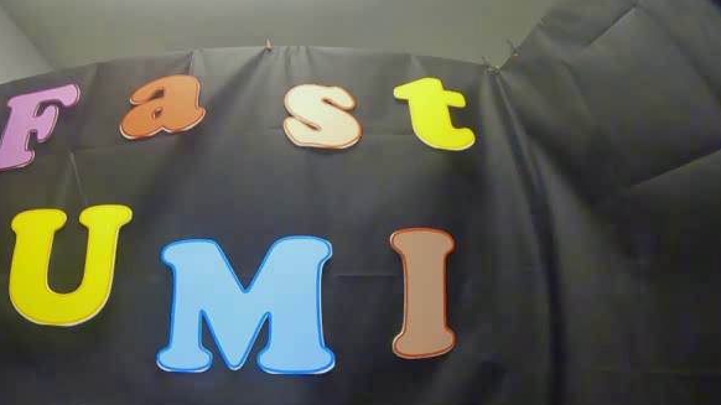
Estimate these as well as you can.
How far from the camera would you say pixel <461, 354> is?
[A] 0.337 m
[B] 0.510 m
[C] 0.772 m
C
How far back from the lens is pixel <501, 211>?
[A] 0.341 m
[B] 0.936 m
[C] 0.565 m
B
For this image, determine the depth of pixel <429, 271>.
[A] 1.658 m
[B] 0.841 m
B
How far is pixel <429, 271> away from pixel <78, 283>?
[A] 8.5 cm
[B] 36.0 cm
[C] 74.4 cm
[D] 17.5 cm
C
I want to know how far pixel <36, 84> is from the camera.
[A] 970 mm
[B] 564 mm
A
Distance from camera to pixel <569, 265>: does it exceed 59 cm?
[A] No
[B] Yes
B
